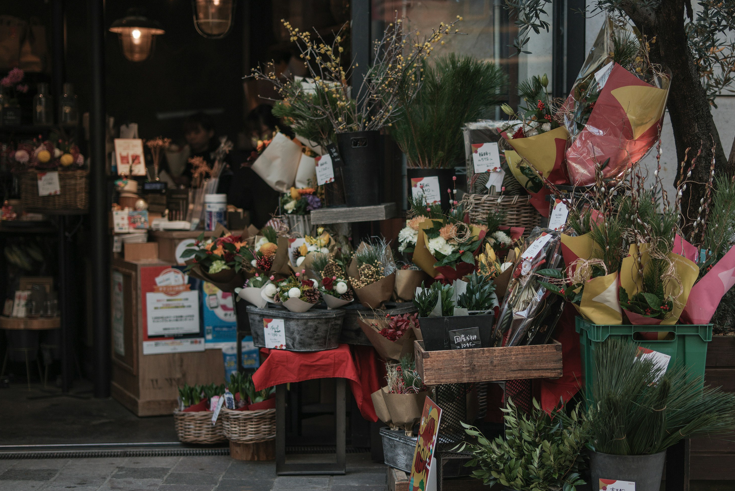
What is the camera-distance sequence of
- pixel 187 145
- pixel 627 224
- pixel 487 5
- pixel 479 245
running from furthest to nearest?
1. pixel 187 145
2. pixel 487 5
3. pixel 479 245
4. pixel 627 224

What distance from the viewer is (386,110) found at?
4.47 meters

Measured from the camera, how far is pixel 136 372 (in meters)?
5.59

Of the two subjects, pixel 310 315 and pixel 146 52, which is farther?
pixel 146 52

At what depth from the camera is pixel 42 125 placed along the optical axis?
6489 mm

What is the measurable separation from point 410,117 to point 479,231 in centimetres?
78

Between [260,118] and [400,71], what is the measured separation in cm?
295

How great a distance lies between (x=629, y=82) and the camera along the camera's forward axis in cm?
353

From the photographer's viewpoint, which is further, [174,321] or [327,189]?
[174,321]

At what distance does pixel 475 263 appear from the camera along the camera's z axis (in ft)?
12.9

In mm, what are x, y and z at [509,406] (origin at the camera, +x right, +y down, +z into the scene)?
(543, 615, 3464)

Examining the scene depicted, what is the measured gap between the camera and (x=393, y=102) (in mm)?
4492

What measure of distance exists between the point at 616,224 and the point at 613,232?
30 mm

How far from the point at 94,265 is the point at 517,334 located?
136 inches

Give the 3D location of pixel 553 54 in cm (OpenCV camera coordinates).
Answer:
(102, -104, 497)

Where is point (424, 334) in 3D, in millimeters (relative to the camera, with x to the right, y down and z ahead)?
(220, 342, 3488)

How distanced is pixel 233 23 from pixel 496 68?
13.4 feet

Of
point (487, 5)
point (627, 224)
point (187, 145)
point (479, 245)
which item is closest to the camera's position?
point (627, 224)

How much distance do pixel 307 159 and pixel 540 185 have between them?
1364 mm

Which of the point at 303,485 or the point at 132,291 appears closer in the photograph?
the point at 303,485

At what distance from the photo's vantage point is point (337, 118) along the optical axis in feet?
14.5

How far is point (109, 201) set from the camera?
6.41m

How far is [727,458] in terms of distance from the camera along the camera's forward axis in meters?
3.78
